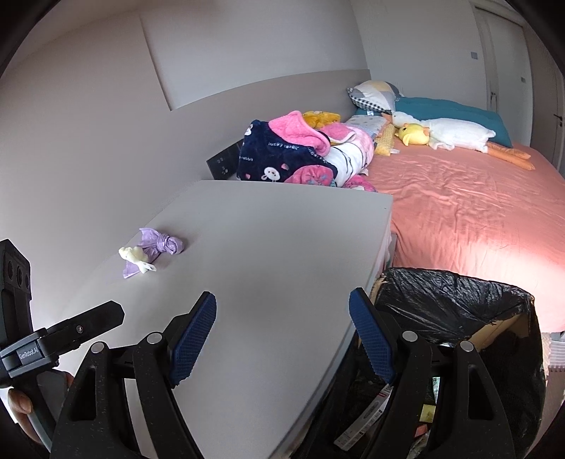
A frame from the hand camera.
Looking through the camera, the spot at (259,85) is about 0.649 m away.
The distance between the lens and the spot at (266,105) is 0.708 m.
Between the spot at (173,119) and the spot at (315,218), the one that lies farther from the camera is the spot at (173,119).
From the camera's viewpoint, the closer of the spot at (429,89) and the spot at (182,190) is the spot at (182,190).
Along the camera's viewing axis, the spot at (432,195) is 0.700 m out.
Taking depth into account, the spot at (173,119) and the spot at (429,89) are 2.721 m apart.
